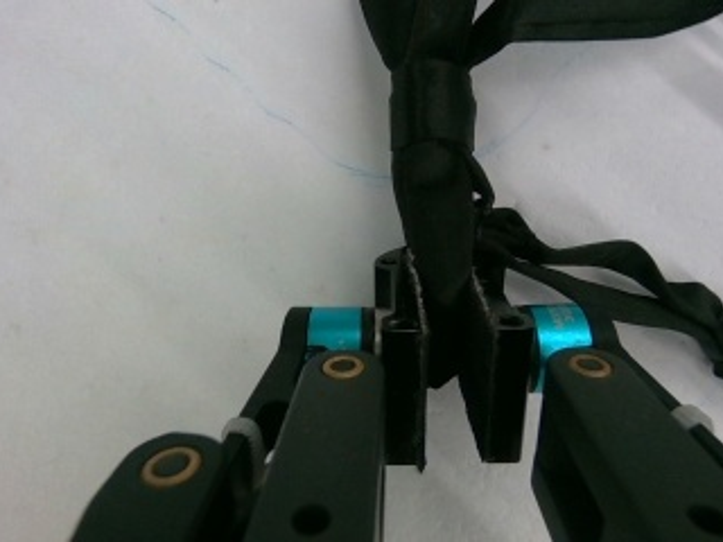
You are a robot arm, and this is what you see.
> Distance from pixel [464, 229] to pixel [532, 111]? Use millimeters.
49
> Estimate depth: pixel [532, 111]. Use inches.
4.3
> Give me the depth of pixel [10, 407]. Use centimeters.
12.0
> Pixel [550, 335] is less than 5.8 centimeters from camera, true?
No
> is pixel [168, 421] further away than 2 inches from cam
Yes
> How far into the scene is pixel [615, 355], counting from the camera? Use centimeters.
7.1
